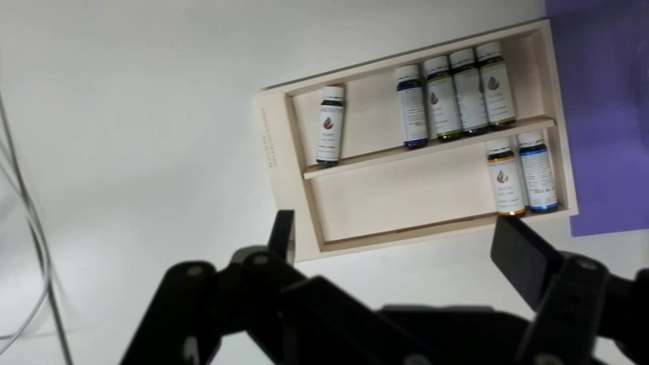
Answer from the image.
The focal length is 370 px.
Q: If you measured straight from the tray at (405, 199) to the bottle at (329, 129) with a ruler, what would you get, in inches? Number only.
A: 4.3
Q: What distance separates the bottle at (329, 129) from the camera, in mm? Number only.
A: 376
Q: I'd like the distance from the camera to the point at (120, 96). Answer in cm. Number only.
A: 43.9
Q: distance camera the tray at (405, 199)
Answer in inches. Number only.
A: 15.6
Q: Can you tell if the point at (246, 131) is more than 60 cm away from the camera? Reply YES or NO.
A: NO
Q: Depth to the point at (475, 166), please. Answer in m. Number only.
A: 0.378
